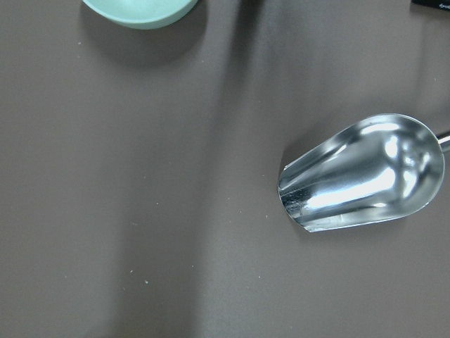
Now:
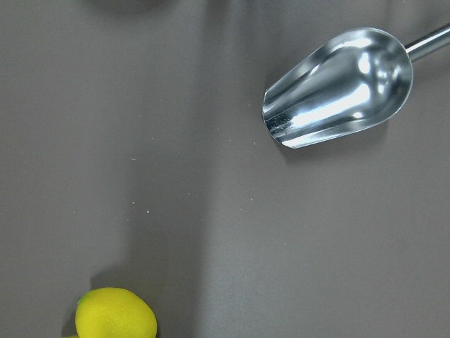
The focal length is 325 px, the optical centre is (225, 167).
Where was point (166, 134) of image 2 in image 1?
[172, 200]
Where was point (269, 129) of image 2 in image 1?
[284, 205]
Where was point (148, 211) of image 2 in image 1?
[146, 281]
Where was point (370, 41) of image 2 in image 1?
[399, 126]
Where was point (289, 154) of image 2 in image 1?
[303, 232]
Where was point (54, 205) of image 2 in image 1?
[44, 266]
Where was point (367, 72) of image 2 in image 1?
[394, 156]
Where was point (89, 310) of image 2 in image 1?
out of view
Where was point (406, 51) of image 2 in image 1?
[438, 141]
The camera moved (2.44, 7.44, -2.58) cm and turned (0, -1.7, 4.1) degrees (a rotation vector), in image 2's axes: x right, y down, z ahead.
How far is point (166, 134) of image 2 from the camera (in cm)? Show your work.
Same point in image 1: (172, 200)
Lens distortion: small
Without the rotation = (172, 200) rotated by (0, 1.7, -4.1) degrees = (184, 203)
Shift in y = 203 - 134 = 69 px
Pixels from centre = 203 - 167 = 36 px
Depth = (focal length × move down - pixels from centre × move ahead) / shift = (325 × 7.44 - 36 × (-2.58)) / 69 = (2418 - (-92.88)) / 69 = 2510.88 / 69 = 36.4 cm
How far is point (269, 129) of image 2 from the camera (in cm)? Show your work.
Same point in image 1: (284, 205)
Lens distortion: small
Without the rotation = (284, 205) rotated by (0, 1.7, -4.1) degrees = (297, 201)
Shift in y = 201 - 129 = 72 px
Pixels from centre = 201 - 167 = 34 px
Depth = (focal length × move down - pixels from centre × move ahead) / shift = (325 × 7.44 - 34 × (-2.58)) / 72 = (2418 - (-87.72)) / 72 = 2505.72 / 72 = 34.8 cm
